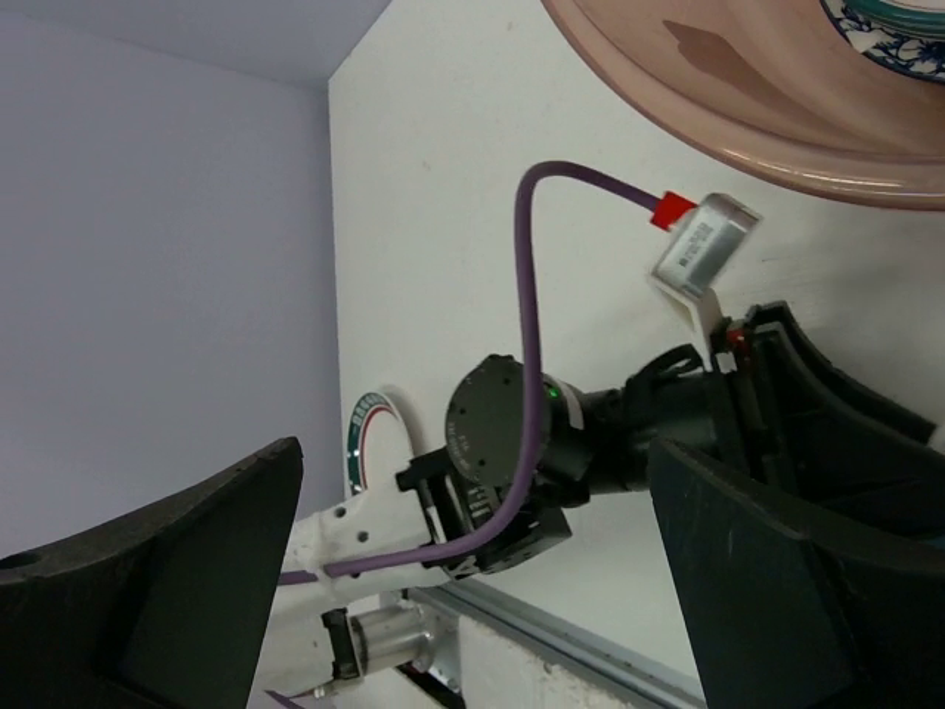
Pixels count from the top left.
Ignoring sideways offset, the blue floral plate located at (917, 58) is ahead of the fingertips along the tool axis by 168 mm.
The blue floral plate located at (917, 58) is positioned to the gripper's right.
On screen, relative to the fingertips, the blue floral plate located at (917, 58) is higher.
